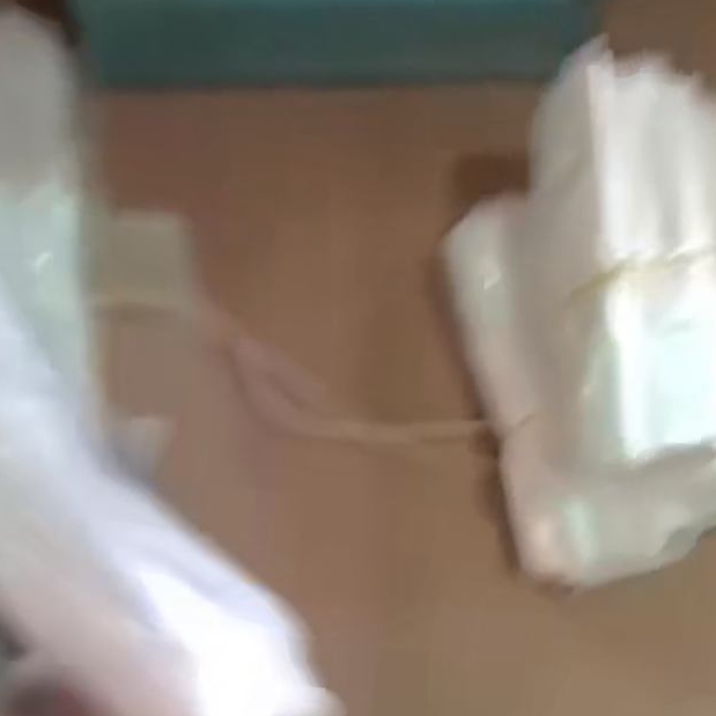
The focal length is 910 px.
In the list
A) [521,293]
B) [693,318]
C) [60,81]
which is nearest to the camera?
[693,318]

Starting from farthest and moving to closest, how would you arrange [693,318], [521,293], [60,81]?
[60,81], [521,293], [693,318]

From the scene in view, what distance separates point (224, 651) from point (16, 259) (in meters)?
0.36

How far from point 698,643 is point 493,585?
119 mm

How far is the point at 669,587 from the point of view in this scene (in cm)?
47.1

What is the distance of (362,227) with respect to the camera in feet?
1.90

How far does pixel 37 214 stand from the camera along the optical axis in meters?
0.57

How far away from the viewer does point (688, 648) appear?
18.06 inches

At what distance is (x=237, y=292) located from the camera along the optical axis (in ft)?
1.80

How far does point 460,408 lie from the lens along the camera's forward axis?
1.641 feet

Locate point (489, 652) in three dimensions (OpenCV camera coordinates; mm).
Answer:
(68, 151, 445)

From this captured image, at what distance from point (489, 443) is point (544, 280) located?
90 mm

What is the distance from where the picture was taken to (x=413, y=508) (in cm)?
46.5

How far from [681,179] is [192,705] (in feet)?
1.13

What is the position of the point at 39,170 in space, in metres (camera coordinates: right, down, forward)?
(-0.180, -0.102, 0.585)

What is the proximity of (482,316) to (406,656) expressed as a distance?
0.19 meters

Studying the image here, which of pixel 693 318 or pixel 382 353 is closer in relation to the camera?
pixel 693 318

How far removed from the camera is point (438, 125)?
0.60 meters

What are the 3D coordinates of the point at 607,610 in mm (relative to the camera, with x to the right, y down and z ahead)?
(135, 136, 465)

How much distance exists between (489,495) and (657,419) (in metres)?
0.11

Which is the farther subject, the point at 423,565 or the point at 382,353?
the point at 382,353

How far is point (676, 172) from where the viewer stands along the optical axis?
45.7 centimetres
